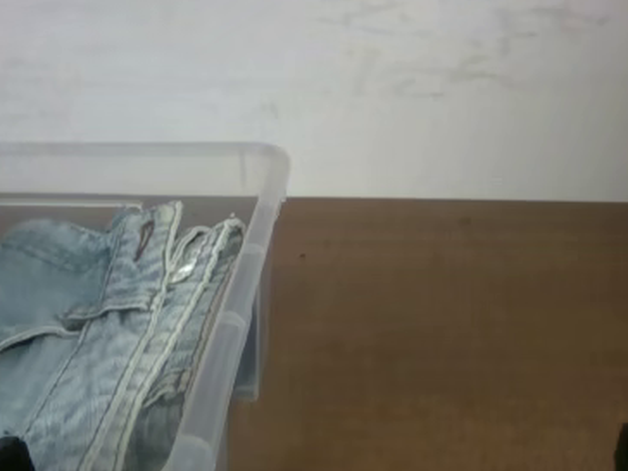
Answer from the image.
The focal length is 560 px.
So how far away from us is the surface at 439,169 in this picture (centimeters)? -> 61.2 cm.
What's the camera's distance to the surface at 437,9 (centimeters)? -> I'd estimate 54.1 cm.
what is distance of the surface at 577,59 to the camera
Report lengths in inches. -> The surface at 577,59 sits about 21.8 in away.
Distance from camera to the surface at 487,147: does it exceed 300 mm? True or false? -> True.
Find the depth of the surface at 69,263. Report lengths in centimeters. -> Its depth is about 31.6 cm.
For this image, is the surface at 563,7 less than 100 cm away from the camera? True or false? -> True.
